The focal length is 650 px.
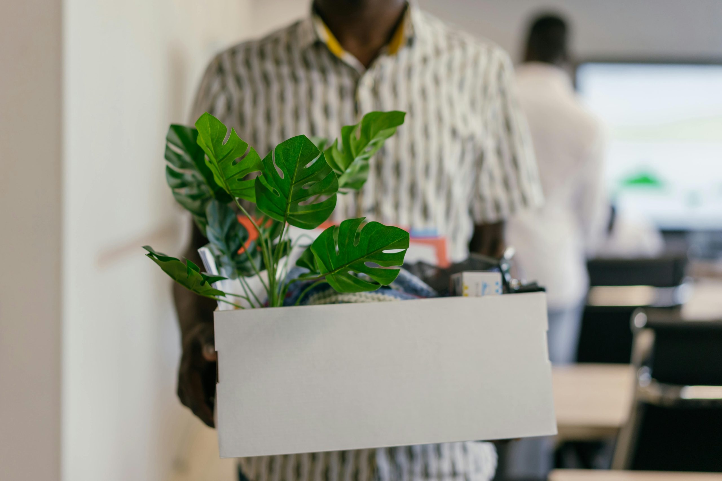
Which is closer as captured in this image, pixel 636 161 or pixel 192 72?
pixel 192 72

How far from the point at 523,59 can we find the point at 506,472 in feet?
4.28

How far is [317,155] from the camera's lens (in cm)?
43

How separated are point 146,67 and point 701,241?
3371 mm

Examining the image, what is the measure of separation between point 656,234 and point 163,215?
3.03 meters

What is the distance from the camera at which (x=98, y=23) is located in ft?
3.18

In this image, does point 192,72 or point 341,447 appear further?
point 192,72

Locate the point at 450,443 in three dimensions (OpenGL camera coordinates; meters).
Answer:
(0.11, -0.26, -0.82)

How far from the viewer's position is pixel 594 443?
182 cm

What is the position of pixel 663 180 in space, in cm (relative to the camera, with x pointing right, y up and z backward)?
(173, 34, -369)

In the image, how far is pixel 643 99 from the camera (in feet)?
12.1

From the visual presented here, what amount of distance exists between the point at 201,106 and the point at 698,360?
3.03ft

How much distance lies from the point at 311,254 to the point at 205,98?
0.45 meters

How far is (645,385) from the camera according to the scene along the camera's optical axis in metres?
1.14

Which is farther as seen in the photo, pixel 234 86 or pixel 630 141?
pixel 630 141

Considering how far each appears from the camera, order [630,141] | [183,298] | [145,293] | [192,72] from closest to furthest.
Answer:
[183,298]
[145,293]
[192,72]
[630,141]

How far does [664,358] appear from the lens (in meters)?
1.14

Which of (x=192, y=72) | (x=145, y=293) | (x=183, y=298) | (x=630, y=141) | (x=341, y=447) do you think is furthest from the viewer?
(x=630, y=141)

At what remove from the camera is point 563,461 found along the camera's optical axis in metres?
1.81

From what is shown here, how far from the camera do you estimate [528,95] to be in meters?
1.87

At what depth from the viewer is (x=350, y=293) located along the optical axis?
20.2 inches

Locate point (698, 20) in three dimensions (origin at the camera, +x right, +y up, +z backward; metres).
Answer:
(2.00, 1.30, -3.82)

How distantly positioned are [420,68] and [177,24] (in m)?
1.05
